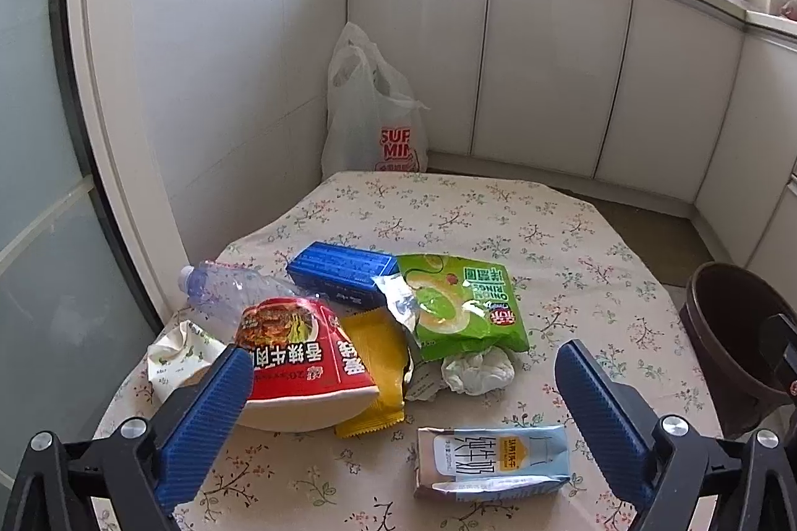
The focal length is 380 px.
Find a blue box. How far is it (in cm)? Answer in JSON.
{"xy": [337, 272], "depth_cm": 38.7}
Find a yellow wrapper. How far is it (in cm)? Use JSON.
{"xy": [375, 334], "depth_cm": 34.8}
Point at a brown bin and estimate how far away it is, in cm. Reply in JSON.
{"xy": [729, 301], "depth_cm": 45.6}
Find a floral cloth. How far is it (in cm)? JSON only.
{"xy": [296, 524], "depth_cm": 22.1}
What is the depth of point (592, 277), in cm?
45.7
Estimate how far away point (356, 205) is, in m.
0.577
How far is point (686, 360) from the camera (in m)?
0.345
